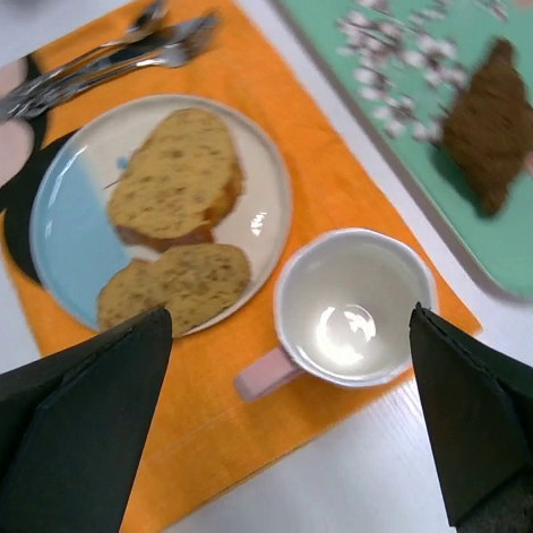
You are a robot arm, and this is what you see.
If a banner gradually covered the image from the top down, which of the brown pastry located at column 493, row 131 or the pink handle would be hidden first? The brown pastry
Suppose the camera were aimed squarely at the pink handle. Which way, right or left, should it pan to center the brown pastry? Right
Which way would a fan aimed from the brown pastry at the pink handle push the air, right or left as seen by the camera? Left
